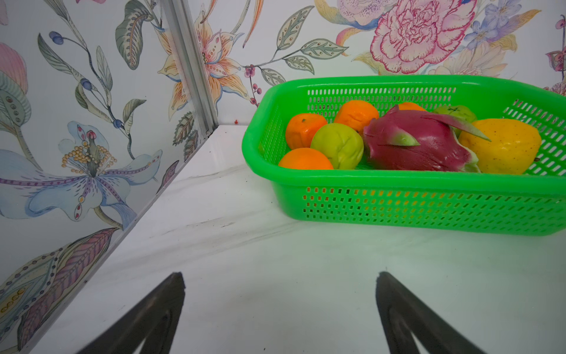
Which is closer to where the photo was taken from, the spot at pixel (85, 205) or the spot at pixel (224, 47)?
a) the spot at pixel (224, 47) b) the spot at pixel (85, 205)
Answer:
b)
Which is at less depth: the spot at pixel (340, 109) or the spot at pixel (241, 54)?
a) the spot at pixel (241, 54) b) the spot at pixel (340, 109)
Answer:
b)
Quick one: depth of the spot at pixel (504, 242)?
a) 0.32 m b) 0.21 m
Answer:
b)
